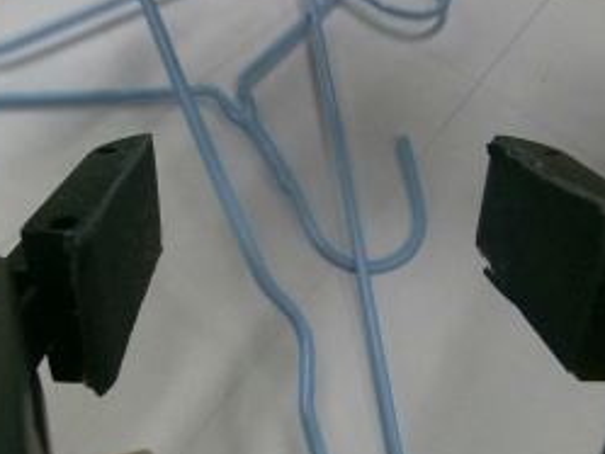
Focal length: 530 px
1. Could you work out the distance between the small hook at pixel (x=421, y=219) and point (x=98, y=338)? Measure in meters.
Estimated: 0.153 m.
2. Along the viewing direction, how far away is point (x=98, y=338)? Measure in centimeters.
Its depth is about 8.0 cm.
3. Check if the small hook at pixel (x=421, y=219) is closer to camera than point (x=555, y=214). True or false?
false
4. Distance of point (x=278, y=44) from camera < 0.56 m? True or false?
true
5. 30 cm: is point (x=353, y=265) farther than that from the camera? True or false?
false
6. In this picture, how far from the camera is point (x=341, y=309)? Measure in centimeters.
Depth: 18.9 cm.
